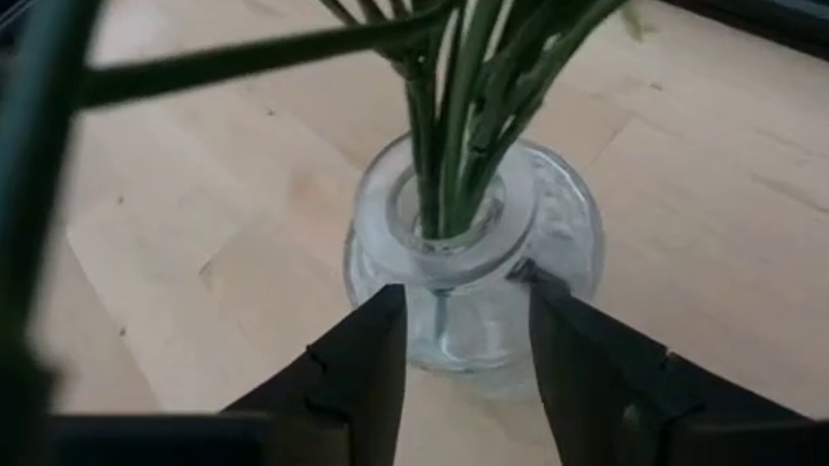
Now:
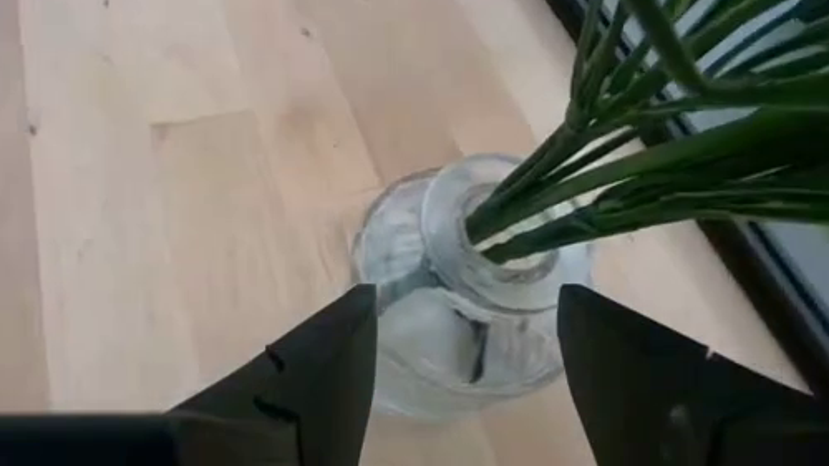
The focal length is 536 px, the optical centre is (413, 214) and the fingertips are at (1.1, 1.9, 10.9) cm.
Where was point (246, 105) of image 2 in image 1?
[257, 206]
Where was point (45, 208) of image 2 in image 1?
[160, 384]
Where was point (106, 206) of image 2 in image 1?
[199, 356]
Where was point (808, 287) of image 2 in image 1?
out of view
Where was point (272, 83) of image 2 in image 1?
[268, 173]
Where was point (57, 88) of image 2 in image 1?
[123, 288]
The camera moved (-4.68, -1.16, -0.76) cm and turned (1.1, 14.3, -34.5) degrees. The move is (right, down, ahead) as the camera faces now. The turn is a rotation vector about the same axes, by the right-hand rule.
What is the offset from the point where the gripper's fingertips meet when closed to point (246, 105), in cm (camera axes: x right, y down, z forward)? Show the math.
Match in image 1: (257, 206)
Lens distortion: small
With the camera's turn undone = (257, 206) rotated by (-1.1, -14.3, 34.5) degrees = (140, 77)
Parallax in x = 140 - 246 = -106 px
Pixels from centre = 140 - 413 = -273 px
Depth = (focal length · move right - pixels from centre · move ahead) / parallax = (536 · (-4.68) - (-273) · (-0.76)) / (-106) = (-2508.48 - 207.48) / (-106) = -2715.96 / (-106) = 25.6 cm
Right of the camera = (x - centre x) · depth / focal length = (246 - 413) · 25.6 / 536 = -8.0 cm
Down from the camera = (y - centre y) · depth / focal length = (105 - 214) · 25.6 / 536 = -5.2 cm
From the fingertips = (right, down, depth) - fingertips = (-8.0, -5.2, 25.6) - (1.1, 1.9, 10.9) = (-9.1, -7.1, 14.7) cm
Is that point where the fingertips would close? no
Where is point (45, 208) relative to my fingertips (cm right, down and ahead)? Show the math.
Match in image 1: (160, 384)
Lens distortion: small
With the camera's turn undone = (160, 384) rotated by (-1.1, -14.3, 34.5) degrees = (-95, 176)
Parallax in x = -95 - 45 = -140 px
Pixels from centre = -95 - 413 = -508 px
Depth = (focal length · move right - pixels from centre · move ahead) / parallax = (536 · (-4.68) - (-508) · (-0.76)) / (-140) = (-2508.48 - 386.08) / (-140) = -2894.56 / (-140) = 20.7 cm
Right of the camera ≈ -14.4 cm
Down from the camera ≈ -0.2 cm
From the fingertips = (right, down, depth) - fingertips = (-14.4, -0.2, 20.7) - (1.1, 1.9, 10.9) = (-15.5, -2.1, 9.8) cm
Is that point where the fingertips would close? no
